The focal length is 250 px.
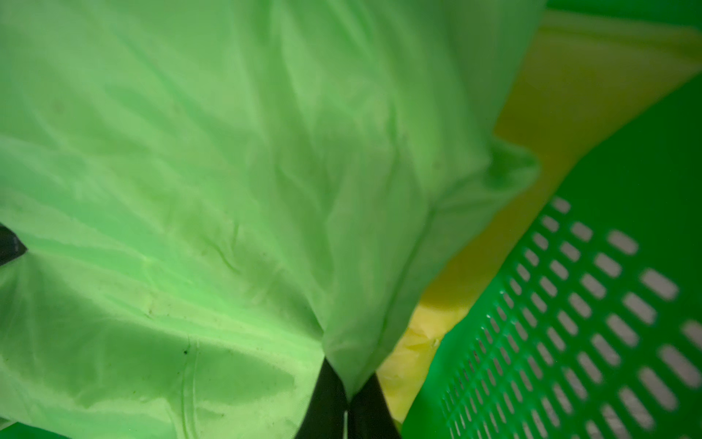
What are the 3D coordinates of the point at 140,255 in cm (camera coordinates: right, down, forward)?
(-7.5, 1.3, 8.9)

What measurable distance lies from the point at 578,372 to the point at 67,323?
19.5 cm

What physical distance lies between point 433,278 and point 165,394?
0.126 metres

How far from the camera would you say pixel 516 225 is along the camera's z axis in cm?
10.0

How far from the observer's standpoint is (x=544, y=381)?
0.299 feet

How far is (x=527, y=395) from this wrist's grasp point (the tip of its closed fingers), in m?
0.072

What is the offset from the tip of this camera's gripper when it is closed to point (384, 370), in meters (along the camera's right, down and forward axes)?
(0.020, 0.028, 0.040)

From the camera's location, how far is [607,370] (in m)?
0.076

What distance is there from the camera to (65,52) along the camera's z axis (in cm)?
6.1

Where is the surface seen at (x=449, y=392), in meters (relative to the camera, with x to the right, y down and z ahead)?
(0.057, 0.091, 0.137)

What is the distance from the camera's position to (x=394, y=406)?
15.1 centimetres

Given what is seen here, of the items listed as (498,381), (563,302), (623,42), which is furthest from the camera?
(498,381)

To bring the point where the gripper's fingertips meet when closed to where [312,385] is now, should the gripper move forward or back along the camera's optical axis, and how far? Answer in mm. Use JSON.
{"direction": "forward", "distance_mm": 23}

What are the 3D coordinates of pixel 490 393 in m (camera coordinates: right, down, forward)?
(0.066, 0.075, 0.112)

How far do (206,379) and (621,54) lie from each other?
0.176 m

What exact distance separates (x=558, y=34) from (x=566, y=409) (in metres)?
0.110

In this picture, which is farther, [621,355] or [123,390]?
[123,390]

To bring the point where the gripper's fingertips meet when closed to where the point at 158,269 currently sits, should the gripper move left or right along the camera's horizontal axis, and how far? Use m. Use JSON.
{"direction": "left", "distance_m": 0.070}

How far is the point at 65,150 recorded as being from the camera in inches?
2.77

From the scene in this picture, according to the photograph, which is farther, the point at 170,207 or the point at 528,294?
the point at 528,294

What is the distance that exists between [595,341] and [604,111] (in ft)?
0.220

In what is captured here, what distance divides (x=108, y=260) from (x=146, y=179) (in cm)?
4.8

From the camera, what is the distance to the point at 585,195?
0.081 metres

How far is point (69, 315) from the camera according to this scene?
0.102 metres

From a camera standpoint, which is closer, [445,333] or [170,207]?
[170,207]

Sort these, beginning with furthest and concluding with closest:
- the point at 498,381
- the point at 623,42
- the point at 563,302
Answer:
the point at 498,381 > the point at 563,302 > the point at 623,42

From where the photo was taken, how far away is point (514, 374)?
10.2 centimetres
